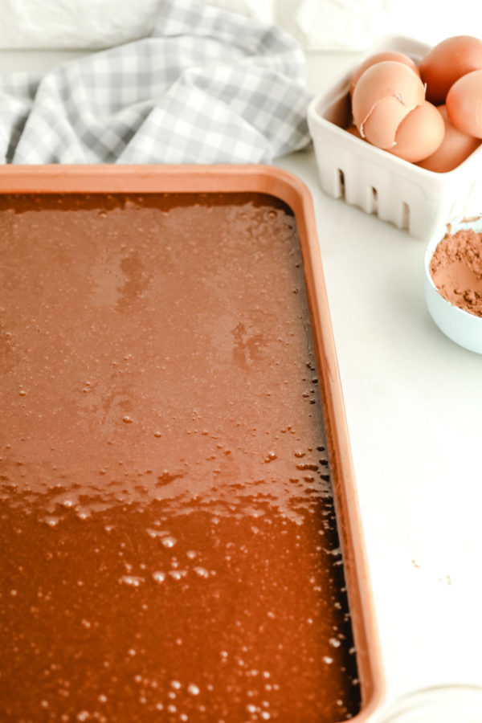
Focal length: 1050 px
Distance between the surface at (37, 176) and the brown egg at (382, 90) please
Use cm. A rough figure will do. 23 centimetres
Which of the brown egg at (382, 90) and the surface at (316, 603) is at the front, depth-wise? the surface at (316, 603)
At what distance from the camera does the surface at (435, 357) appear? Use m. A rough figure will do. 0.63 metres
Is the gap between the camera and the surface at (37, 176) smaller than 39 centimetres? no
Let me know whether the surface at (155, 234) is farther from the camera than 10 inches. yes
